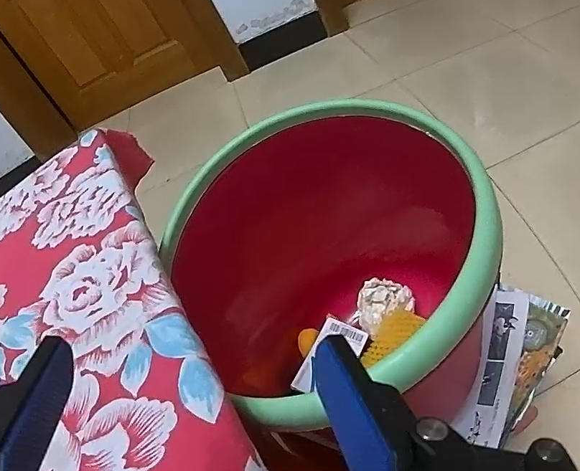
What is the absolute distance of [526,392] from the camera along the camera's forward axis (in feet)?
1.255

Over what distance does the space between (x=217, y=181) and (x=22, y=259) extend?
0.188 m

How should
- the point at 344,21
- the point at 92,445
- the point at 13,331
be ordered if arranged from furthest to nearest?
the point at 344,21, the point at 13,331, the point at 92,445

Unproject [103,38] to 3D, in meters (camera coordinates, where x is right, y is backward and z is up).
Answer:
(-0.775, -1.657, 0.871)

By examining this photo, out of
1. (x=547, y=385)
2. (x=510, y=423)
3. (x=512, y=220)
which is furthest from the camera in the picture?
(x=512, y=220)

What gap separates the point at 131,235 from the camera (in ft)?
0.983

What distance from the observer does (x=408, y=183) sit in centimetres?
36.1

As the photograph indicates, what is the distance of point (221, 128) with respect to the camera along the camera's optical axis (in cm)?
147.5

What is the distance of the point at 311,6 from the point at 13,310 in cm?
162.2

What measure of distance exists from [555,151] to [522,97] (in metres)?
0.239

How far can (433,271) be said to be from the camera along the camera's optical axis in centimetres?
44.8

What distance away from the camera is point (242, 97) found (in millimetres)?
1573

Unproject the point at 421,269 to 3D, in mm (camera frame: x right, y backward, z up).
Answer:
(142, -461, -36)

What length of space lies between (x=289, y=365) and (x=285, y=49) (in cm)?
147.8

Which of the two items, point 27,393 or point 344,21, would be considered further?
point 344,21

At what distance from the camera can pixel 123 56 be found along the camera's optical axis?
1735 mm

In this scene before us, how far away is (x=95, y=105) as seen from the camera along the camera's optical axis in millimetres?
1864

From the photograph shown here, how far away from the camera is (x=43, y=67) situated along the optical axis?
167.5 cm

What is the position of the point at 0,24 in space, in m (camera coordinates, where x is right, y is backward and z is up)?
(-1.227, -1.472, 0.959)

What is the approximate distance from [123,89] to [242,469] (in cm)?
199.2

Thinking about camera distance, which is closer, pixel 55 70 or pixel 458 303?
pixel 458 303

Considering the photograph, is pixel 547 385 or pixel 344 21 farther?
pixel 344 21

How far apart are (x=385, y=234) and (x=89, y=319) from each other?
0.967 ft
